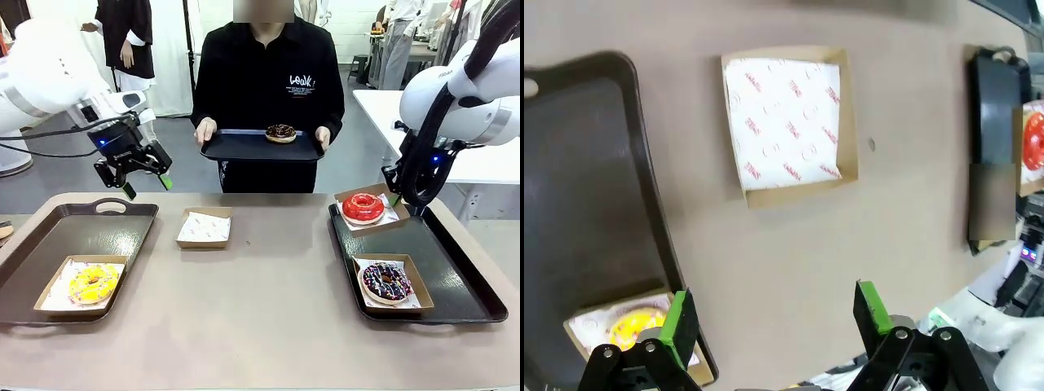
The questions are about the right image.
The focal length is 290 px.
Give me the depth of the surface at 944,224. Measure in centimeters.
45.0 cm

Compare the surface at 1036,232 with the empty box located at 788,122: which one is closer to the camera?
the empty box located at 788,122

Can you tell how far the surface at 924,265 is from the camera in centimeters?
45.6 cm

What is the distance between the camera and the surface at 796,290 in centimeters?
36.0 cm

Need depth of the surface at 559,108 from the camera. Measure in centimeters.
20.5 cm

